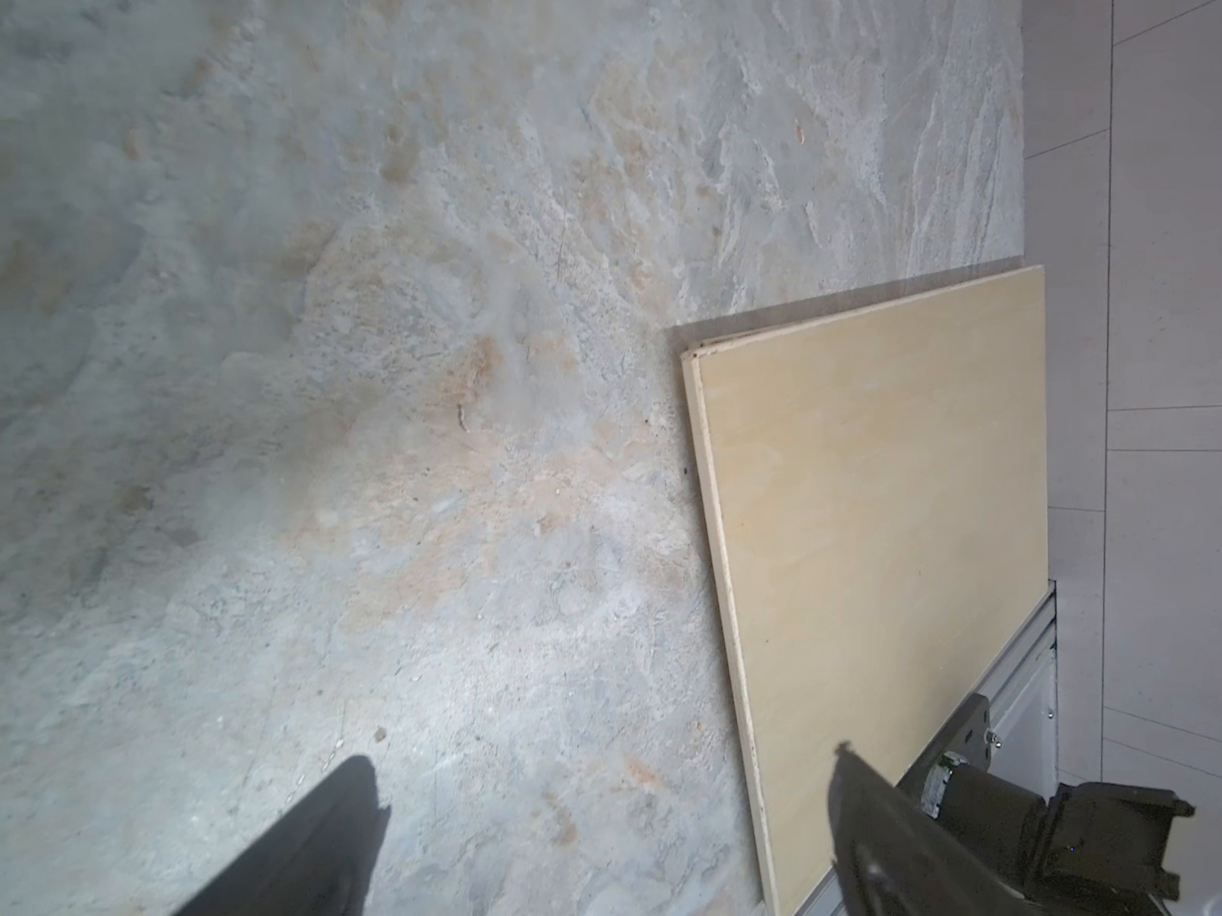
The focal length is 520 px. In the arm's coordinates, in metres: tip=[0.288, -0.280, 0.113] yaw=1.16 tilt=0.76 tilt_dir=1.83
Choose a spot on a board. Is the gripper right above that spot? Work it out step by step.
Board: at (867, 420)
Where the gripper would land: (435, 624)
Error right in the image ~ 0.247 m
Error up in the image ~ 0.073 m
Image right, in the arm's axes = (cos(yaw), sin(yaw)) = (cos(1.16), sin(1.16)) = (0.399, 0.917)
Image up, in the arm's axes = (-sin(yaw), cos(yaw)) = (-0.917, 0.399)
Move = error right * image right + error up * image up = 0.247 * (0.399, 0.917) + 0.073 * (-0.917, 0.399) = (0.032, 0.256) m
Goal = tip + move = (0.288, -0.280) + (0.032, 0.256) = (0.320, -0.024) m
Distance to move = sqrt(0.032**2 + 0.256**2) = 0.258 m
Lined up (within 0.02 m)? 0.258 >= 0.02, so no
